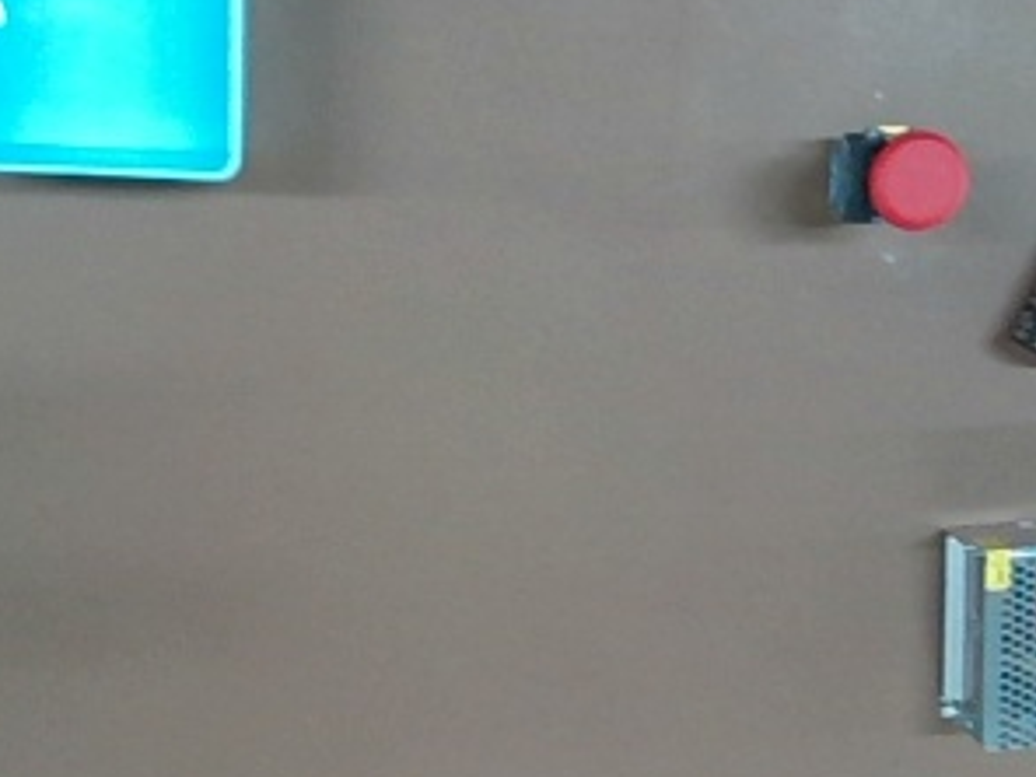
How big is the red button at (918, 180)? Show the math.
Actual size: about 4.1 cm
Edges: (869, 180), (971, 180)
Apparent size = 971 - 869 = 102 px
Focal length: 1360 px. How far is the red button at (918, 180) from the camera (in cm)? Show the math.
Distance from the camera = focal length * actual size / apparent size = 1360 * 4.1 / 102 = 54.7 cm
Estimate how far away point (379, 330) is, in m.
0.618
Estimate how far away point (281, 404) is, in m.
0.625
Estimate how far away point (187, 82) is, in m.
0.592
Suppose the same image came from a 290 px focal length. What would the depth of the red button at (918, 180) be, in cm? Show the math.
Distance from the camera = focal length * actual size / apparent size = 290 * 4.1 / 102 = 11.7 cm
